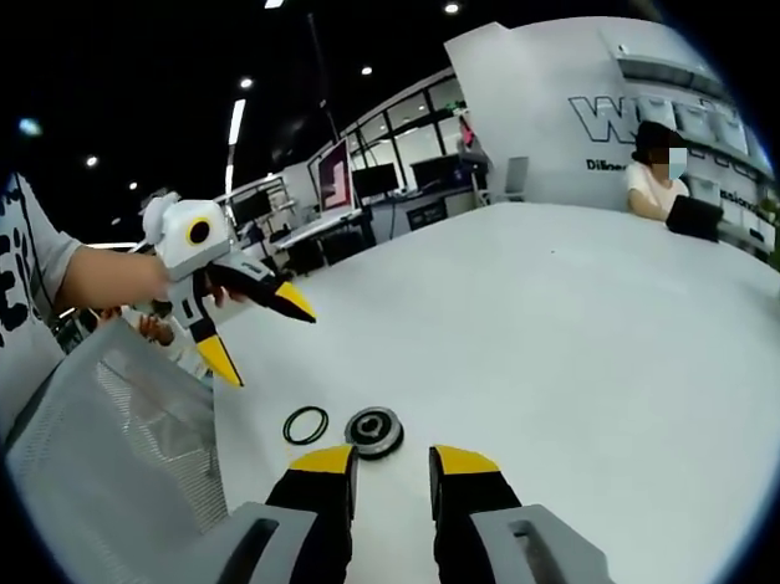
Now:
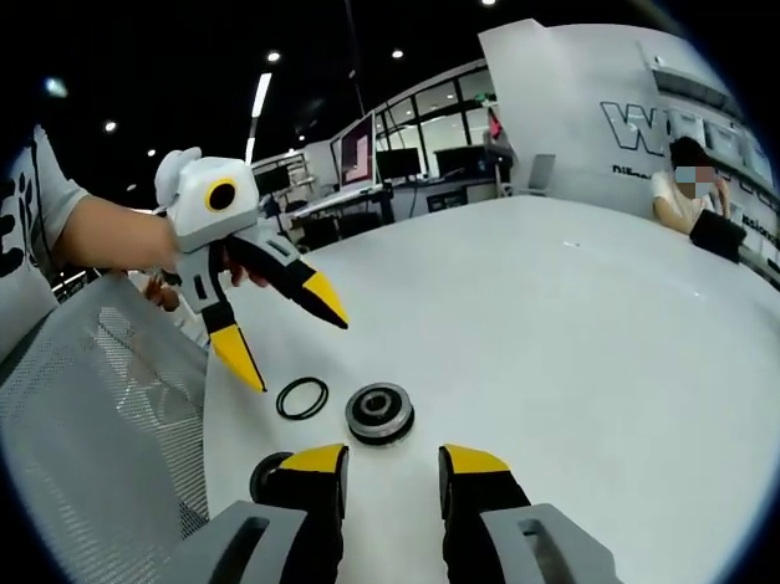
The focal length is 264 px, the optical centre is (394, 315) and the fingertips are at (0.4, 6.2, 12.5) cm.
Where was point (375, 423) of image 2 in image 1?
[370, 441]
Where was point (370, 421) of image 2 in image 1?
[365, 441]
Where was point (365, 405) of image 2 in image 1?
[360, 427]
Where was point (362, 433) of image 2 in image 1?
[360, 450]
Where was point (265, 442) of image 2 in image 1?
[276, 466]
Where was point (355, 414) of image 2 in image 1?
[353, 435]
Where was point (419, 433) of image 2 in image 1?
[409, 448]
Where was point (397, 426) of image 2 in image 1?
[389, 443]
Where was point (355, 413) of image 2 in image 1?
[352, 434]
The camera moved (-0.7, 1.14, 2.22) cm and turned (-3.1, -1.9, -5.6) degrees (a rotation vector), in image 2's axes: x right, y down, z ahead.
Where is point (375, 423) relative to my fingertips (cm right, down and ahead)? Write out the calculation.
In image 1: (370, 441)
Lens distortion: small
Corrected for the turn = (370, 441) rotated by (3.1, 1.9, 5.6) degrees = (368, 421)
Shift in x = 368 - 375 = -7 px, too small to triangulate
Depth by eye ≈ 14.5 cm
Right of the camera ≈ -1.1 cm
Down from the camera ≈ 6.3 cm
Offset = (right, down, depth) - fingertips = (-1.1, 6.3, 14.5) - (0.4, 6.2, 12.5) = (-1.5, 0.1, 2.0) cm
Between the fingers? no
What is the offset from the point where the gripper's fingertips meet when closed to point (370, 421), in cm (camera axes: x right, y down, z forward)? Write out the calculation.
In image 1: (365, 441)
Lens distortion: small
Corrected for the turn = (365, 441) rotated by (3.1, 1.9, 5.6) degrees = (363, 421)
Shift in x = 363 - 370 = -7 px, too small to triangulate
Depth by eye ≈ 14.7 cm
Right of the camera ≈ -1.4 cm
Down from the camera ≈ 6.3 cm
Offset = (right, down, depth) - fingertips = (-1.4, 6.3, 14.7) - (0.4, 6.2, 12.5) = (-1.8, 0.1, 2.2) cm
Between the fingers? no
